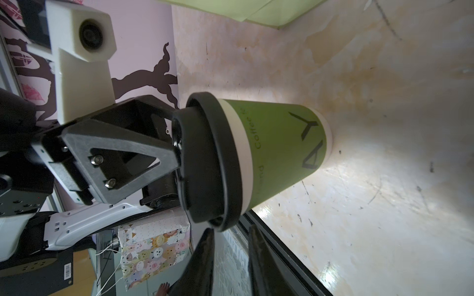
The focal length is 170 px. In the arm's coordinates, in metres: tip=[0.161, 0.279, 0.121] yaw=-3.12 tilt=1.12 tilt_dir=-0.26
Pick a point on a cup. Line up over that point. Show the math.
Cup: pixel (277, 151)
Spot straight below the gripper: (341, 189)
Error right in the image ≈ -0.004 m
Error up in the image ≈ 0.041 m
Image right, in the arm's axes = (cos(yaw), sin(yaw)) = (cos(-3.12), sin(-3.12)) = (-1.000, -0.022)
Image up, in the arm's axes = (-sin(yaw), cos(yaw)) = (0.022, -1.000)
Move = error right × image right + error up × image up = -0.004 × (-1.000, -0.022) + 0.041 × (0.022, -1.000) = (0.005, -0.041) m
Goal = tip + move = (0.161, 0.279) + (0.005, -0.041) = (0.166, 0.238) m
Distance to move = √(0.005² + (-0.041)²) = 0.041 m
Lined up before moving (within 0.02 m)? 0.041 ≥ 0.02, so no
